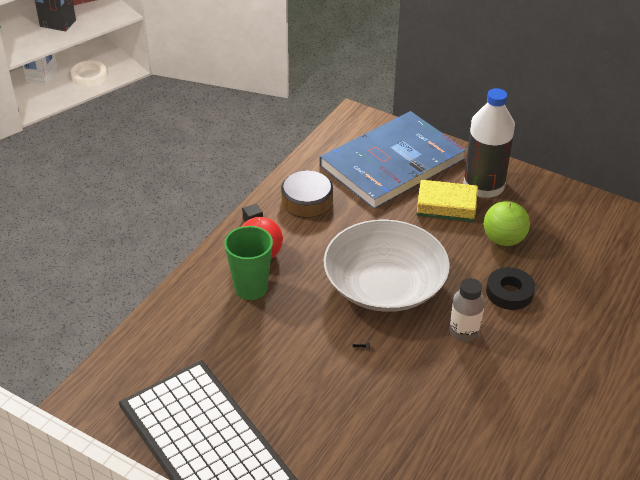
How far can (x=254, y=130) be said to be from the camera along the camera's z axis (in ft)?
10.090

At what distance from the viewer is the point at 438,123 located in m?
2.177

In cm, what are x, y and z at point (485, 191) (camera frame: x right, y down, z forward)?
(27.3, -8.0, 174.7)

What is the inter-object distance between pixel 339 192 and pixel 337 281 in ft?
0.754

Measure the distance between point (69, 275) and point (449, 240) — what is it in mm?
1273

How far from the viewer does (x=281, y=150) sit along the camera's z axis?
118.45 inches

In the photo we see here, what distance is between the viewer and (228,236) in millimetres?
1543

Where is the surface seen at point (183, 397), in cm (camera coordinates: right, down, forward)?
(-18.5, 21.3, 143.1)

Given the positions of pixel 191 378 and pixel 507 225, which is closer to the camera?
pixel 191 378

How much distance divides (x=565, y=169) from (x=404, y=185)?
1.542 feet

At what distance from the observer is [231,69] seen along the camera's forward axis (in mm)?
3174

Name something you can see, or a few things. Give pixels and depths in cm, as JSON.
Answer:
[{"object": "bowl", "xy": [386, 265], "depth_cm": 163.2}]

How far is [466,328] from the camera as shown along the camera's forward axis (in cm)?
150.5

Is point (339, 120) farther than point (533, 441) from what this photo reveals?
Yes

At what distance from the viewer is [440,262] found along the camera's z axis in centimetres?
159.7

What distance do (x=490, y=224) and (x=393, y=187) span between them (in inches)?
7.32

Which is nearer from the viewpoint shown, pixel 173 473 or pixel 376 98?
pixel 173 473

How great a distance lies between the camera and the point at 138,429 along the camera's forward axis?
54.88 inches
